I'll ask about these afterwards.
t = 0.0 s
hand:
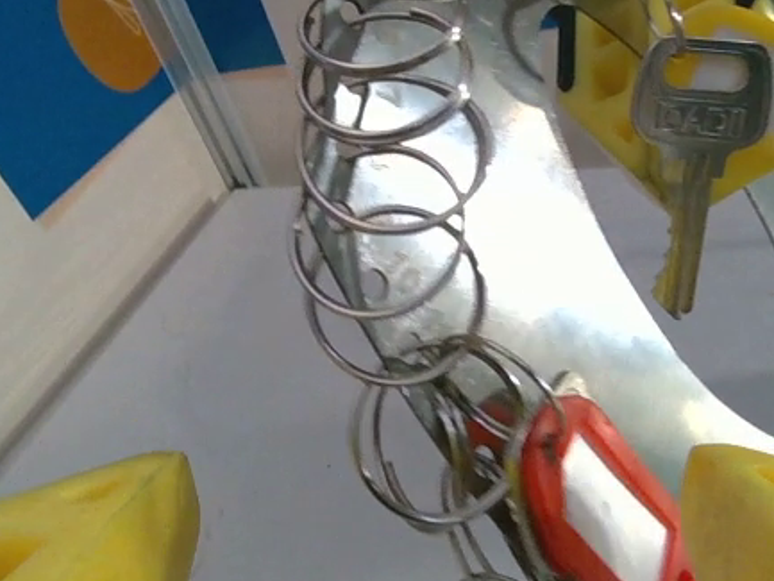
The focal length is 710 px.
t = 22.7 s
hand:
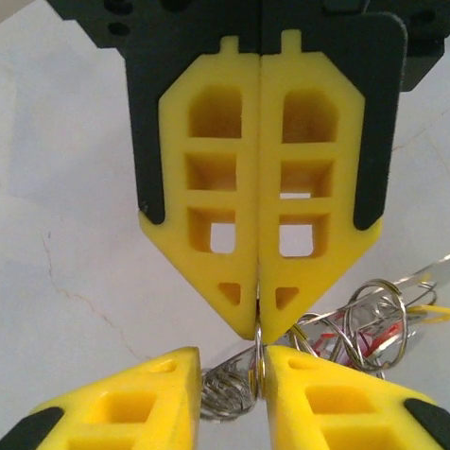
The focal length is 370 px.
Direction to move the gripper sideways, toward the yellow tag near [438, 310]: right.
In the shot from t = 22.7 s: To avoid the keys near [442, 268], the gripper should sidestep left.
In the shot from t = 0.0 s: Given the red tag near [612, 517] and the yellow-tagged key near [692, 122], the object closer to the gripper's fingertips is the red tag.
